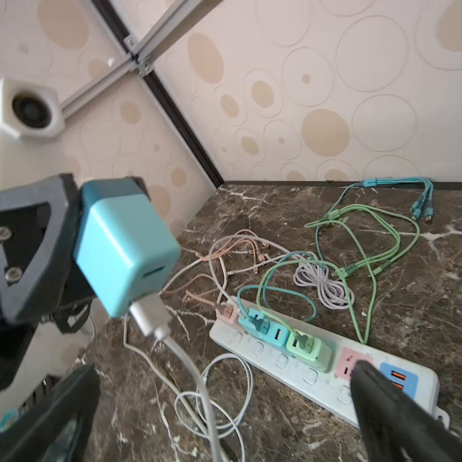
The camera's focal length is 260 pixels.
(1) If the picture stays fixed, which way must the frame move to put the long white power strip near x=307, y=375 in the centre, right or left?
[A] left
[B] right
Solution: [B]
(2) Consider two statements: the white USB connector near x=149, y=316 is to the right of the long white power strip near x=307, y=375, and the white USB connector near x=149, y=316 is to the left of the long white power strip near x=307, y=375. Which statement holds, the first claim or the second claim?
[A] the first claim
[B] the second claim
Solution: [B]
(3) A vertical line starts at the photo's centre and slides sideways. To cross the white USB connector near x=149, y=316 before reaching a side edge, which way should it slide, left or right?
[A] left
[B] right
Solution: [A]
